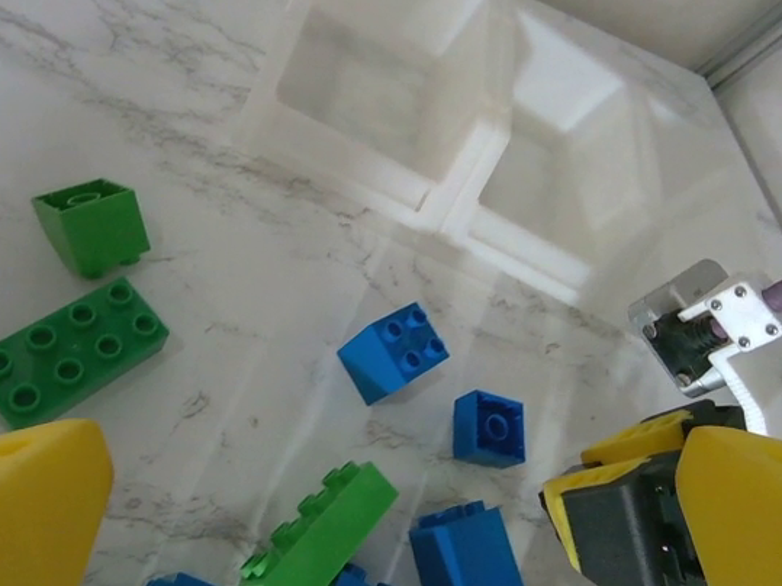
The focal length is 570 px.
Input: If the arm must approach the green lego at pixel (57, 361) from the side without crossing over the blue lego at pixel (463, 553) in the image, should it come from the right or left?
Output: left
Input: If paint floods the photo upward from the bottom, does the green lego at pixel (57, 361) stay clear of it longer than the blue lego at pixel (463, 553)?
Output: yes
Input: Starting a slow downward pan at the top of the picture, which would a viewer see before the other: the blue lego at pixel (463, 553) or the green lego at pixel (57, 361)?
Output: the green lego
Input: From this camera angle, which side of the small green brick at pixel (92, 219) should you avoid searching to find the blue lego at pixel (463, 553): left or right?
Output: left
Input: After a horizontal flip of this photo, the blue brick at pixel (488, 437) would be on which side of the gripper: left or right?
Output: left
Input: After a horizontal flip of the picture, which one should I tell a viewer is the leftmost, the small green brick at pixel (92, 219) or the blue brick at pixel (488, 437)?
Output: the blue brick
